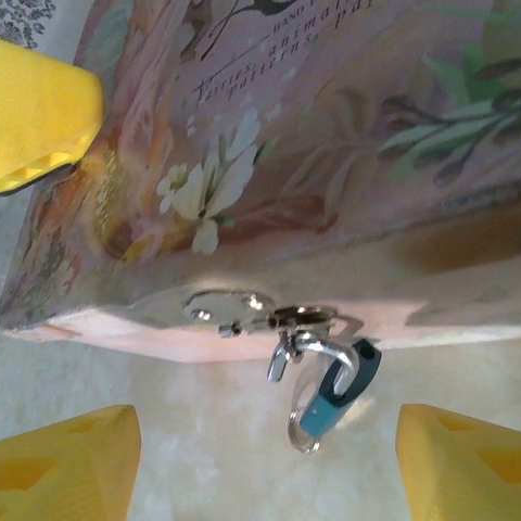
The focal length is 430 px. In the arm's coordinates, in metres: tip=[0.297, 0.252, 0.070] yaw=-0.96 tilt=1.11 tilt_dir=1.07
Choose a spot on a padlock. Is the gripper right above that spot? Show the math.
Padlock: pixel (337, 396)
Spot straight below the gripper: (393, 442)
Error right in the picture: about 0.002 m
Error up in the picture: about 0.010 m
Picture right, in the arm's axes = (cos(yaw), sin(yaw)) = (cos(-0.96), sin(-0.96)) = (0.574, -0.819)
Picture up, in the arm's axes = (-sin(yaw), cos(yaw)) = (0.819, 0.574)
Move = error right * picture right + error up * picture up = 0.002 * (0.574, -0.819) + 0.010 * (0.819, 0.574) = (0.009, 0.004) m
Target = tip + move = (0.297, 0.252) + (0.009, 0.004) = (0.306, 0.256) m
Distance to move = sqrt(0.009^2 + 0.004^2) = 0.010 m
Lined up (within 0.02 m)? 0.010 < 0.02, so yes
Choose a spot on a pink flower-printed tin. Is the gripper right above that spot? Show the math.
Pink flower-printed tin: pixel (375, 141)
Spot straight below the gripper: (393, 442)
Error right in the picture: about 0.046 m, ignoring height (the point only appears left of the landing spot because of the viewpoint)
Error up in the picture: about 0.034 m
Picture right, in the arm's axes = (cos(yaw), sin(yaw)) = (cos(-0.96), sin(-0.96)) = (0.574, -0.819)
Picture up, in the arm's axes = (-sin(yaw), cos(yaw)) = (0.819, 0.574)
Move = error right * picture right + error up * picture up = 0.046 * (0.574, -0.819) + 0.034 * (0.819, 0.574) = (0.054, -0.018) m
Target = tip + move = (0.297, 0.252) + (0.054, -0.018) = (0.351, 0.234) m
Distance to move = sqrt(0.054^2 + (-0.018)^2) = 0.057 m
Lined up (within 0.02 m)? 0.057 >= 0.02, so no
